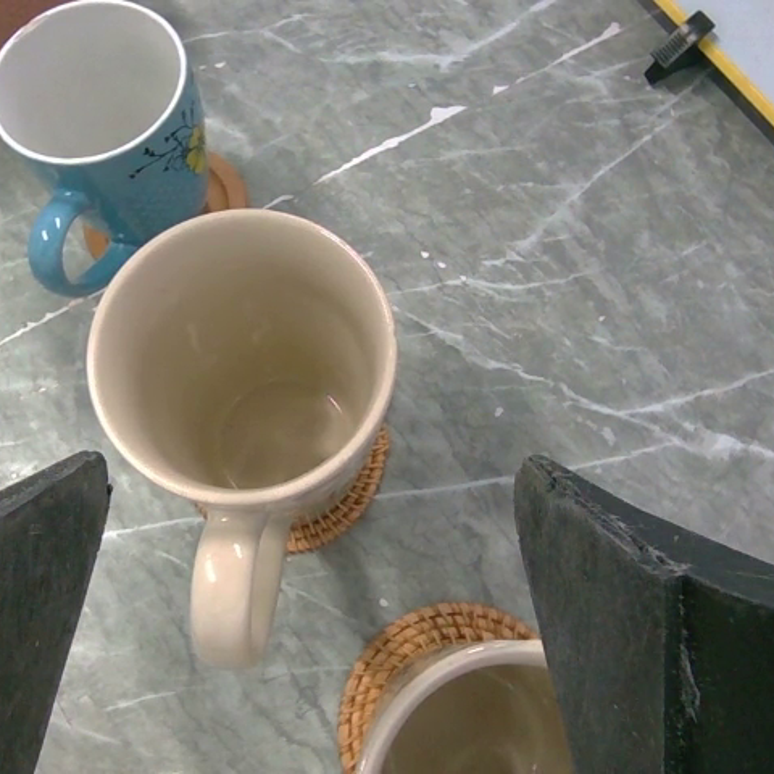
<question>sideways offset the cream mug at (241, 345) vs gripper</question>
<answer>3.3 centimetres to the left.</answer>
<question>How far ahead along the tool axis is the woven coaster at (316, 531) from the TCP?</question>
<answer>7.7 centimetres.</answer>
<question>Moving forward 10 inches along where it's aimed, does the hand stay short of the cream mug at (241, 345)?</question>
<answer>No.</answer>
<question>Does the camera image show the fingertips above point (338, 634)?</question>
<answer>Yes.</answer>
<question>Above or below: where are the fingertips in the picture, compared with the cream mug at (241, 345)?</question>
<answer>Below.</answer>
